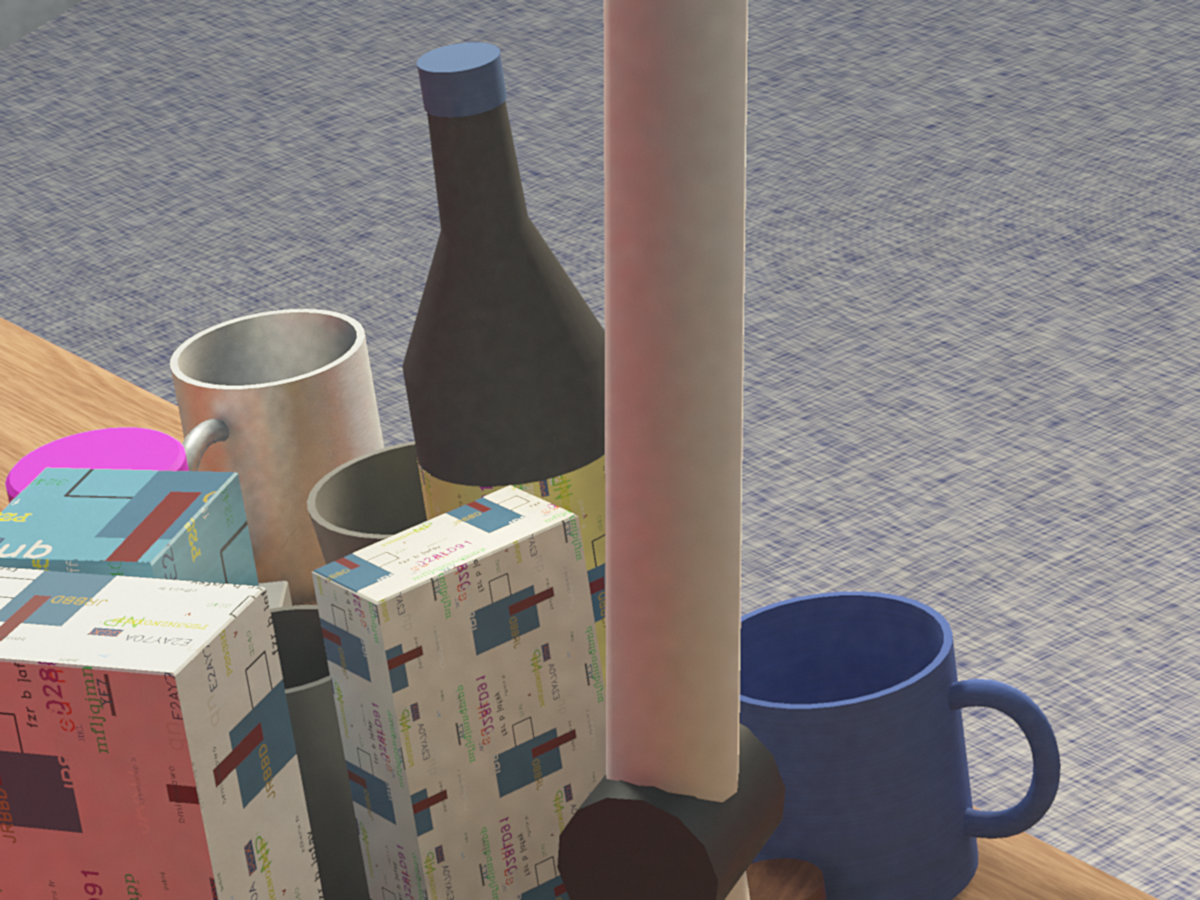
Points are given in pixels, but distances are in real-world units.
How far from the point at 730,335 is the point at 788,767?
0.280m

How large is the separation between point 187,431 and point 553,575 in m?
0.377

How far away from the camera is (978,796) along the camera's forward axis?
3.493 metres

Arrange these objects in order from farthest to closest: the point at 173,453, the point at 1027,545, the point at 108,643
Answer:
the point at 1027,545 > the point at 173,453 > the point at 108,643

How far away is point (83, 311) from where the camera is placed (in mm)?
4666

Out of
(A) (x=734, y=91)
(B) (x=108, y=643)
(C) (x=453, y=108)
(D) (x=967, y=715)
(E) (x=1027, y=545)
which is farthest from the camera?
(E) (x=1027, y=545)

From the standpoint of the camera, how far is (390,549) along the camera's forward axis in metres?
1.607

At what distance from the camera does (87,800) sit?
1451mm

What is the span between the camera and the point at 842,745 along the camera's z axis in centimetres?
161.4

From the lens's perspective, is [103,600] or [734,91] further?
[103,600]

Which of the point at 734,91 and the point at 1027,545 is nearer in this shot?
the point at 734,91

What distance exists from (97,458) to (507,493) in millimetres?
213

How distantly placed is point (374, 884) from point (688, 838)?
0.235 m

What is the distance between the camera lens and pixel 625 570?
1.419 m

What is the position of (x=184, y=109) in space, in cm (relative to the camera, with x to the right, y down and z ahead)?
(-46.6, -38.2, 519.2)

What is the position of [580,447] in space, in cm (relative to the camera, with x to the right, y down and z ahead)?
(-0.7, -0.1, 167.3)

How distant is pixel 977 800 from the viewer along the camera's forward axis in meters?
3.488

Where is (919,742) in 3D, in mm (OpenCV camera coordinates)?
(112, 103, 1625)

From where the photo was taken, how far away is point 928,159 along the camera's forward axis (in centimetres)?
473.1

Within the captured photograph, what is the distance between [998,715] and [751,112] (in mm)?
1447

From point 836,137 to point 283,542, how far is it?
292.7 cm

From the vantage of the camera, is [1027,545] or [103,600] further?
[1027,545]

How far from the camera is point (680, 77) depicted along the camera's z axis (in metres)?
1.338
